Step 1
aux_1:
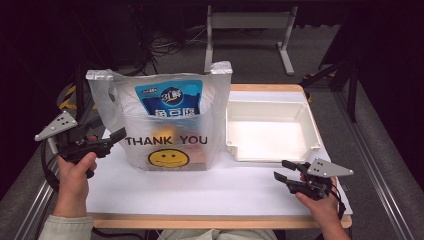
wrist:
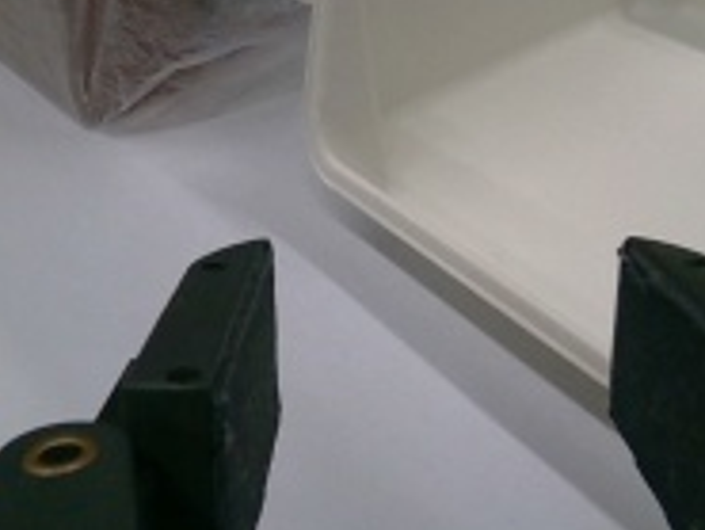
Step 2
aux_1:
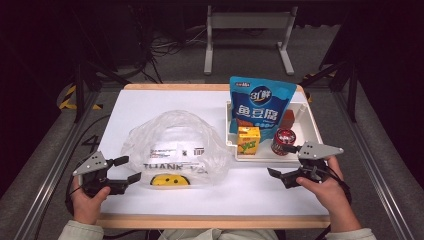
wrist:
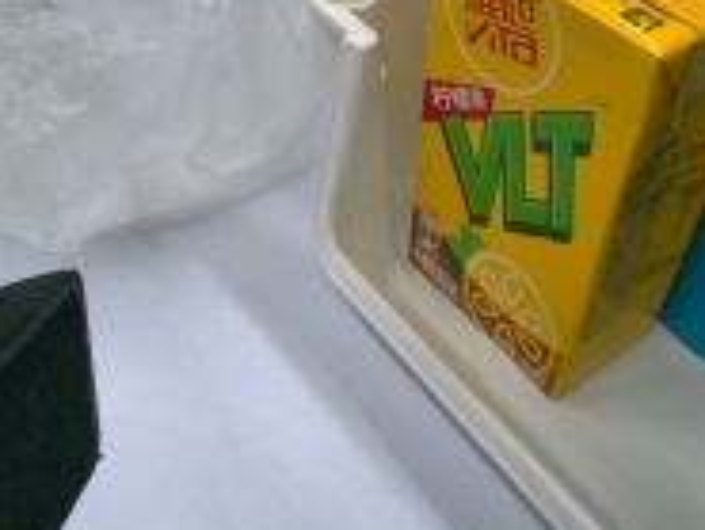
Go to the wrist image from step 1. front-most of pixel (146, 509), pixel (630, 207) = Pixel (146, 509)
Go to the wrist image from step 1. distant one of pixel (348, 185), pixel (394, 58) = Pixel (394, 58)
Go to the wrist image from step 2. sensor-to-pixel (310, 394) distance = 22.6 cm
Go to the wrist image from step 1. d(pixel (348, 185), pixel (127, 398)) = 15.6 cm
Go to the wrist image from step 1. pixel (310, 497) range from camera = 18.2 cm
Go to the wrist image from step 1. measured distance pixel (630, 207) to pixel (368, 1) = 10.3 cm
